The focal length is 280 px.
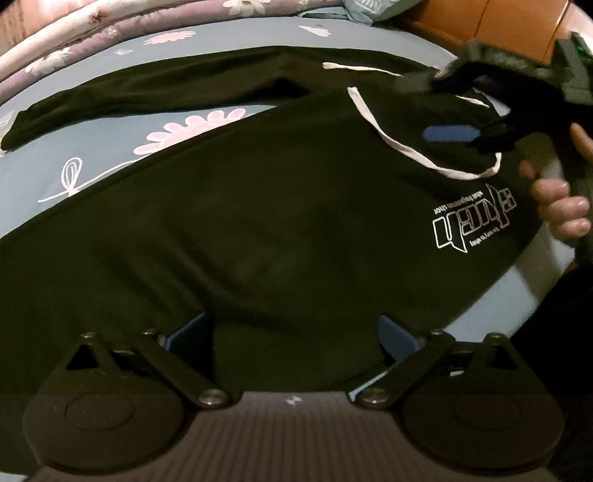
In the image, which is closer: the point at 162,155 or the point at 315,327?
the point at 315,327

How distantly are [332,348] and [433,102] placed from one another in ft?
1.074

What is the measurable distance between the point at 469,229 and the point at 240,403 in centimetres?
21.9

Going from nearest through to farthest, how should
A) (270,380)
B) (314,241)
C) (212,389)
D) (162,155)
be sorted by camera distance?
(212,389) < (270,380) < (314,241) < (162,155)

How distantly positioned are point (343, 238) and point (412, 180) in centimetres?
9.6

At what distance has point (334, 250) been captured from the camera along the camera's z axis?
176mm

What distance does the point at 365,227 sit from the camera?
18.8 cm

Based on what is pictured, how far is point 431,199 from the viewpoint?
0.210 m

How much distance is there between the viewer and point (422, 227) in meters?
0.193

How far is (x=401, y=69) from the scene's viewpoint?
37.5 cm

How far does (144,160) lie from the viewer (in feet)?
0.676

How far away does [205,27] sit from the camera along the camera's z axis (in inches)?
22.87

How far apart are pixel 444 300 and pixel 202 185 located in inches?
7.59

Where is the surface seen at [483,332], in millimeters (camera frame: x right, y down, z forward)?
(135, 58, 156)

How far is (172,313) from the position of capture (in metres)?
0.145

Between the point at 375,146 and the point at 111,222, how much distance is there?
235mm

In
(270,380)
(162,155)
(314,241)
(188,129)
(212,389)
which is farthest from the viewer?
(188,129)

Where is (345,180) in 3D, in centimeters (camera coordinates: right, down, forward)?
(4.1, -5.6, 21.1)

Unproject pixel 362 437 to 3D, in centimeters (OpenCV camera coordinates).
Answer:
(1.5, 4.1, 4.9)

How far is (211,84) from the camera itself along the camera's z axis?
30.6 centimetres

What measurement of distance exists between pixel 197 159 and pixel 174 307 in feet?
0.420

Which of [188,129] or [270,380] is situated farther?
[188,129]
